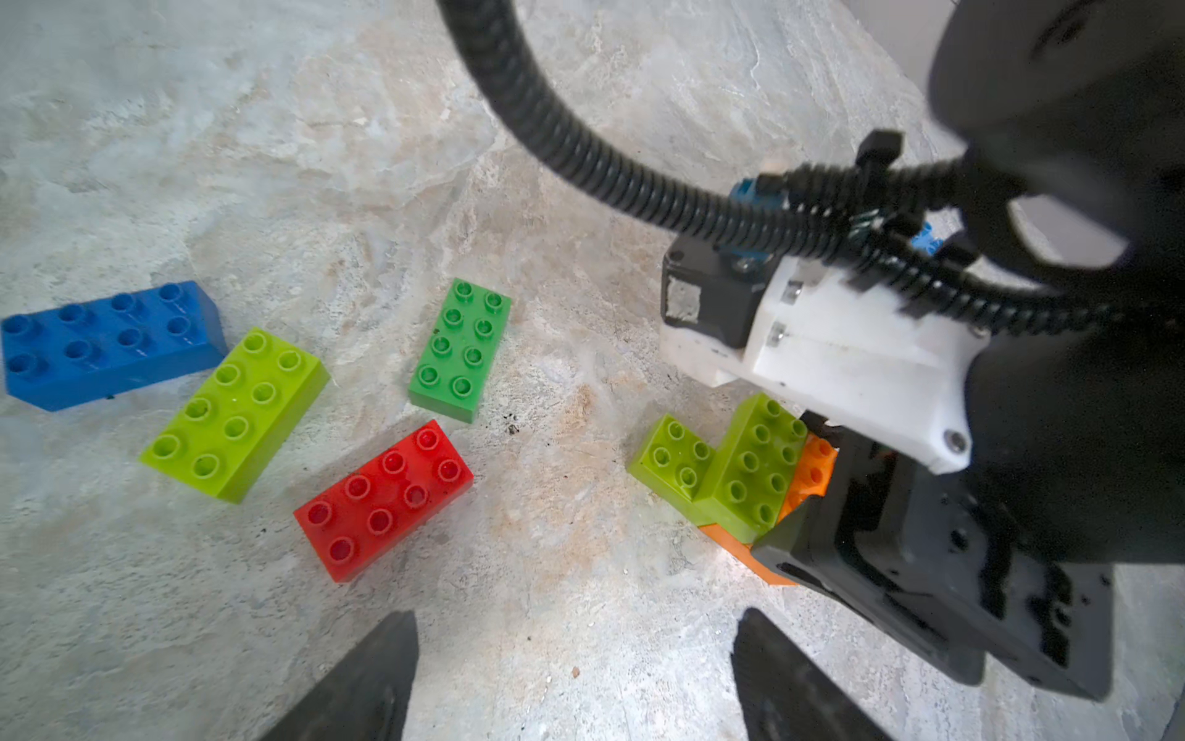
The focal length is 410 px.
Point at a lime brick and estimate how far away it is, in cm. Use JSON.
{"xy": [232, 414], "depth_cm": 16.7}
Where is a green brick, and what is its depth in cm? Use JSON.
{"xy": [460, 350], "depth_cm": 20.0}
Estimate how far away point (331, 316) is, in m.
0.209
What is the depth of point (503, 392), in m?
0.217
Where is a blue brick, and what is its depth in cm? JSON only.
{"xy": [107, 343], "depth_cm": 16.5}
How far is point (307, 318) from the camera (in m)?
0.206
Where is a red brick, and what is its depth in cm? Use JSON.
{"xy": [384, 499], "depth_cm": 16.9}
